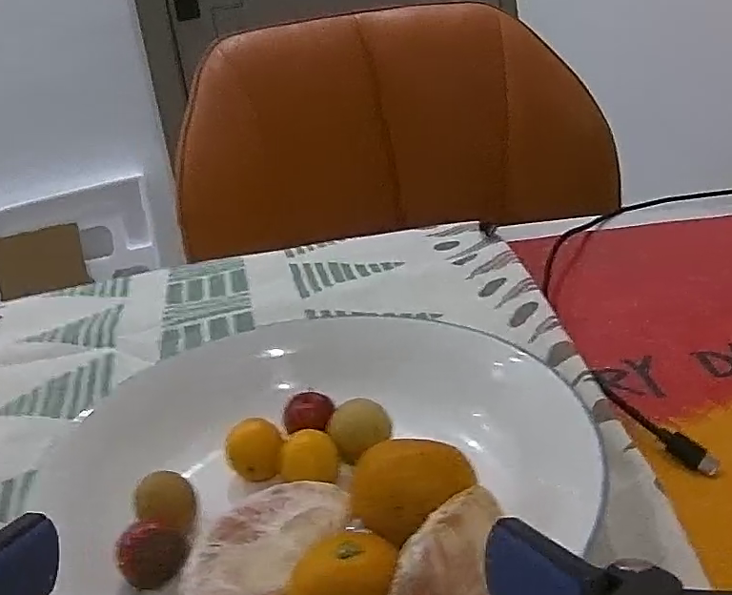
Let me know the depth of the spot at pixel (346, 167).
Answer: 76 cm
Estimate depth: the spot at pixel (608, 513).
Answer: 24 cm
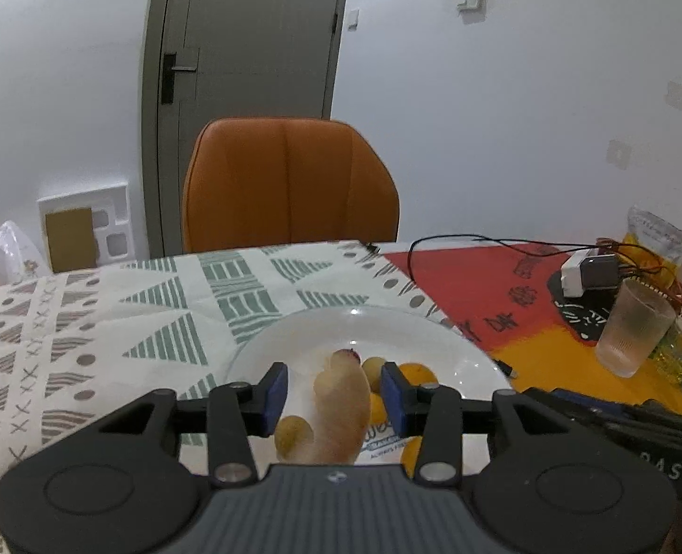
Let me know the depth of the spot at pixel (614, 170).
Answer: 54 cm
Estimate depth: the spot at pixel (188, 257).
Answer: 42 cm
